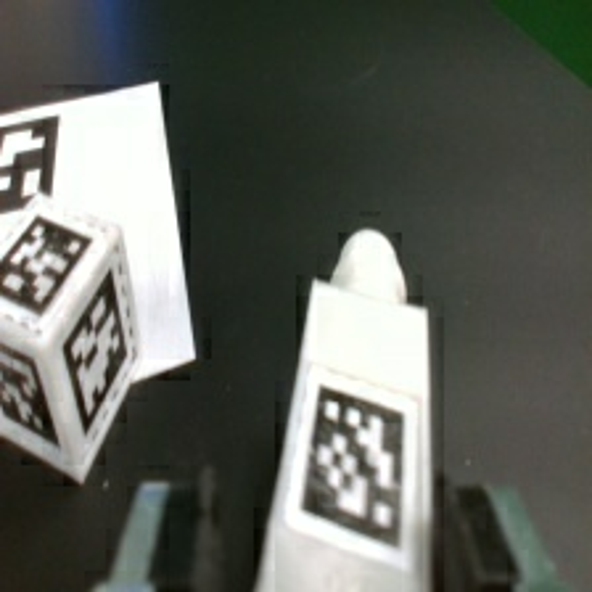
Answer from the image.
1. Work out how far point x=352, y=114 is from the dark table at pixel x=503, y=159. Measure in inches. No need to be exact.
~3 in
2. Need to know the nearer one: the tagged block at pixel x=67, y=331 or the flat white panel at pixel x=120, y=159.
The tagged block is closer.
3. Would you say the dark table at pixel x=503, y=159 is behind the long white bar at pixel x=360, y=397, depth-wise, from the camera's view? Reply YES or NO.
YES.
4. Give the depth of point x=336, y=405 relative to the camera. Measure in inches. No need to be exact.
Around 4 in.
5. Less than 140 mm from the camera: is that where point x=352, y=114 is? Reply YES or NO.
NO.
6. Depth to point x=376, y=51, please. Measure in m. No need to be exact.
0.27 m from the camera.
